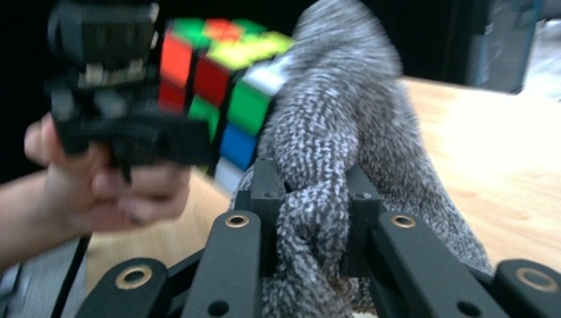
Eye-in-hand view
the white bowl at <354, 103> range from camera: Not in the image
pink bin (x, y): No pink bin in view
cloth (x, y): <331, 164>
farther from lens, the cube or pixel <486, 138>: Pixel <486, 138>
pixel <410, 188> z-depth: 12 centimetres
